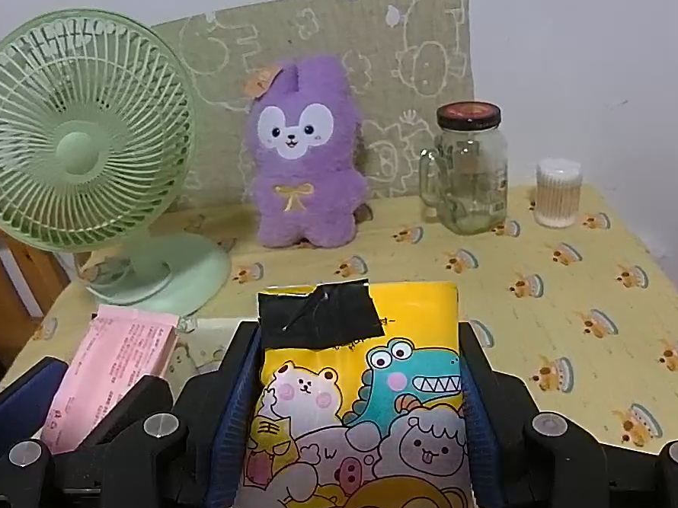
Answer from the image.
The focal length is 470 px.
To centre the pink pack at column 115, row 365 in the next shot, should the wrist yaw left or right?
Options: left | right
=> left
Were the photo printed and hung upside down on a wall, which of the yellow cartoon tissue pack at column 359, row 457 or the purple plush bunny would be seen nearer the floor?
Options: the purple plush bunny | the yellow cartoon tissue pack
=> the purple plush bunny
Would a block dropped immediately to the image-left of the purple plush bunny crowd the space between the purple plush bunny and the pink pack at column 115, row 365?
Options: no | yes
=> yes
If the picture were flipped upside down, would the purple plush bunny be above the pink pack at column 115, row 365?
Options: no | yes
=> no
